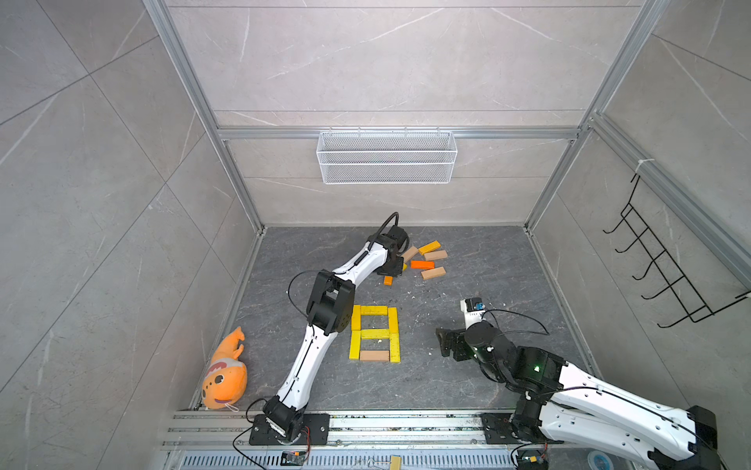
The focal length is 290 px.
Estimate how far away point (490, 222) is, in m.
1.26
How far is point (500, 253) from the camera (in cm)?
114.3
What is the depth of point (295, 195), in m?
1.14
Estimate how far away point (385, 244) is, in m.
0.79
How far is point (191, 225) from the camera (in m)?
0.85
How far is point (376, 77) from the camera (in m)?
0.82
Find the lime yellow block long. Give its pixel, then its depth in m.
(377, 333), 0.913 m
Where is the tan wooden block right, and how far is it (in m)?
(365, 355), 0.869 m
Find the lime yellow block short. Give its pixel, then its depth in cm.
(392, 312), 96.0 cm
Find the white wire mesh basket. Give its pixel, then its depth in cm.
(343, 161), 89.8 cm
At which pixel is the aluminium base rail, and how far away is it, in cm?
(396, 440), 74.5 cm
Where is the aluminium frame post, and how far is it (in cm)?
(187, 67), 77.9 cm
